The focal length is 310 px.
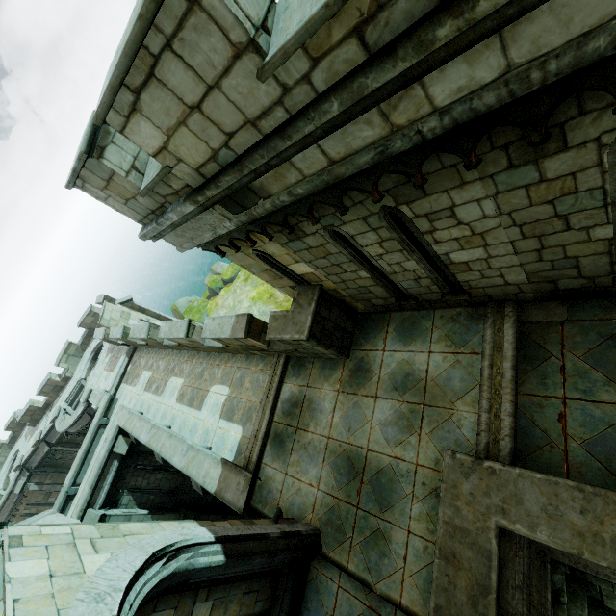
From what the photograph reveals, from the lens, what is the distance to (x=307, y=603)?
18.2 ft

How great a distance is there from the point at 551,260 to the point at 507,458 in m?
2.84

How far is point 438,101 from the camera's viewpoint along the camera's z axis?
7.80 feet

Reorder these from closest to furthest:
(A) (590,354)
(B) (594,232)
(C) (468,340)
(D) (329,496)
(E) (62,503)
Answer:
(B) (594,232) → (A) (590,354) → (C) (468,340) → (D) (329,496) → (E) (62,503)

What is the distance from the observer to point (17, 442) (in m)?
30.7

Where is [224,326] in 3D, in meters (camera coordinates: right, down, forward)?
(-2.29, 0.52, 8.48)

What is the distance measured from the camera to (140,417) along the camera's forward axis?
12.9 m

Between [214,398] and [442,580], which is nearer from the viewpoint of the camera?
[442,580]

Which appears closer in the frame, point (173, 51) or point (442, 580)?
point (173, 51)

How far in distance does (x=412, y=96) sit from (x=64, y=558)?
5478 millimetres

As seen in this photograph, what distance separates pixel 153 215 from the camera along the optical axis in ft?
17.0

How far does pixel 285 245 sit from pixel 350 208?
166 centimetres

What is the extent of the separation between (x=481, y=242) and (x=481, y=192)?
3.01 feet

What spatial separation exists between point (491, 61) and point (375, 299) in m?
4.80

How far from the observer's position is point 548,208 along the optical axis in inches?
131

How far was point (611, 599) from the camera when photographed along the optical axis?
3818mm

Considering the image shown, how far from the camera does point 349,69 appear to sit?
7.63 feet

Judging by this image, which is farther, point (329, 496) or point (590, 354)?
point (329, 496)

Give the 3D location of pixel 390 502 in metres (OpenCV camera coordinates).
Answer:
(1.42, 3.35, 5.30)

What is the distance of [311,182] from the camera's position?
3.50 meters

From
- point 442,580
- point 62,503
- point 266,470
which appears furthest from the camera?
point 62,503

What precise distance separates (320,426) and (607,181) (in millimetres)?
6124

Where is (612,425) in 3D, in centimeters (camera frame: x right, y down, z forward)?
(392, 152, 396)
